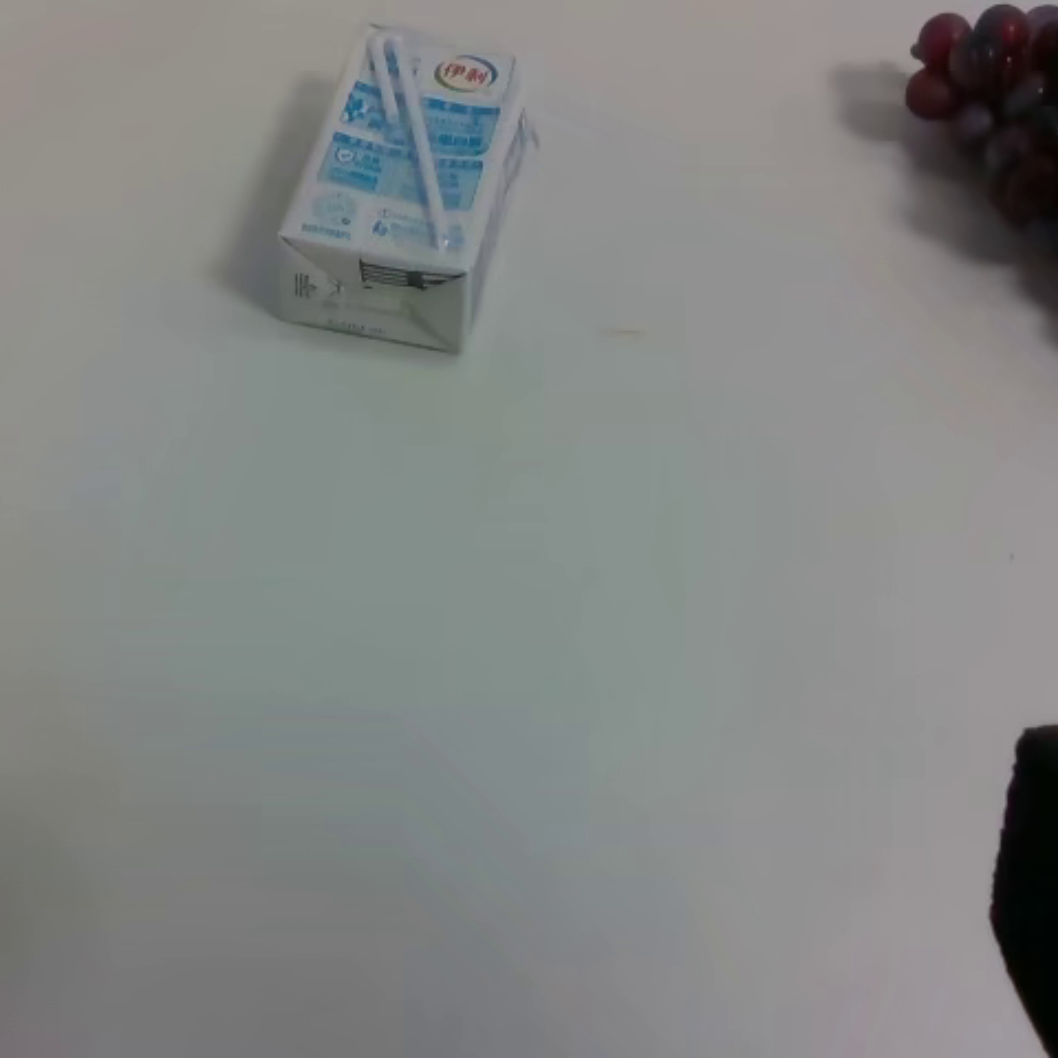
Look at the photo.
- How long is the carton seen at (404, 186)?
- 10.7 centimetres.
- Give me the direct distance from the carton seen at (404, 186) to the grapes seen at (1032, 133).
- 21.0 centimetres.
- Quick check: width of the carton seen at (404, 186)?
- 6.5 centimetres.
